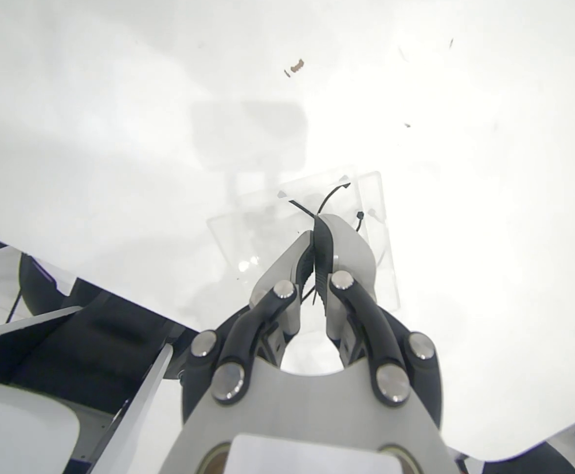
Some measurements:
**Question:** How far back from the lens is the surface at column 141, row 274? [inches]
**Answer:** It's roughly 7.0 inches from the lens.

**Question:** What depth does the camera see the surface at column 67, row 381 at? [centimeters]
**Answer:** I'd say 43.1 centimeters.

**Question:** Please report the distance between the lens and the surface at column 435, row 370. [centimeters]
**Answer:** About 5.9 centimeters from the camera.

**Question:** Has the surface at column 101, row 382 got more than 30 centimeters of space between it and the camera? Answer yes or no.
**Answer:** Yes.

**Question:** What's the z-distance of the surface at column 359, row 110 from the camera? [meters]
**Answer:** Approximately 0.126 meters.

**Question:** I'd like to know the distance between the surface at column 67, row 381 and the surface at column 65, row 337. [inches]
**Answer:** Roughly 2.8 inches.

